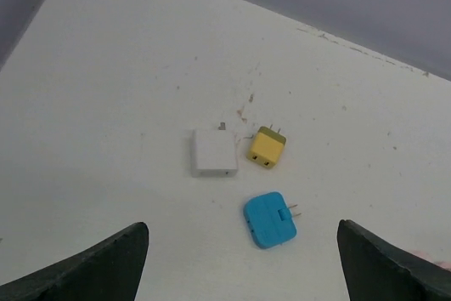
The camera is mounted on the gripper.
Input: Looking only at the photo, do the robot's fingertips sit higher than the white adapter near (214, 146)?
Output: no
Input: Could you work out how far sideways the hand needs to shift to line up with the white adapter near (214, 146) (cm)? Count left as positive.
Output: 5.0
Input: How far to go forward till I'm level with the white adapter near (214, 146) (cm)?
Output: 22.0
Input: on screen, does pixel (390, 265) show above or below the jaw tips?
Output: below
